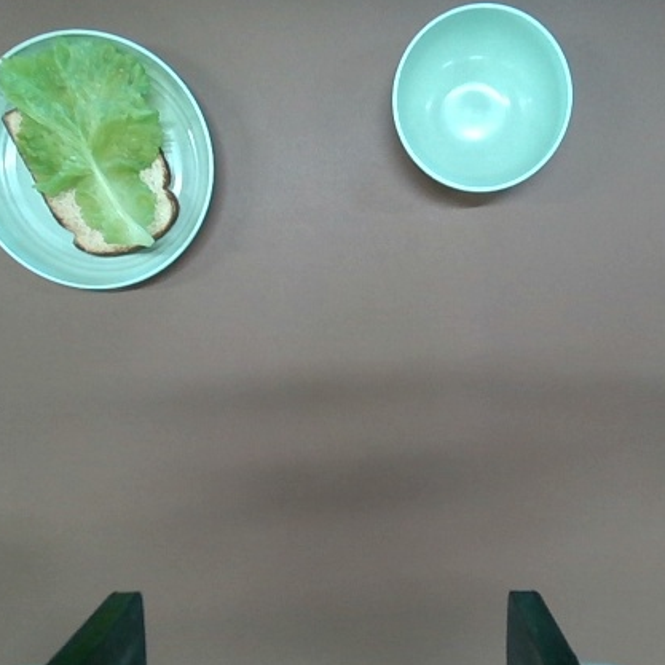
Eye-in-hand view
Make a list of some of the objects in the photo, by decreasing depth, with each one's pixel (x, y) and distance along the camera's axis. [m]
- light green bowl: [482, 99], 0.501 m
- bread slice: [64, 206], 0.498 m

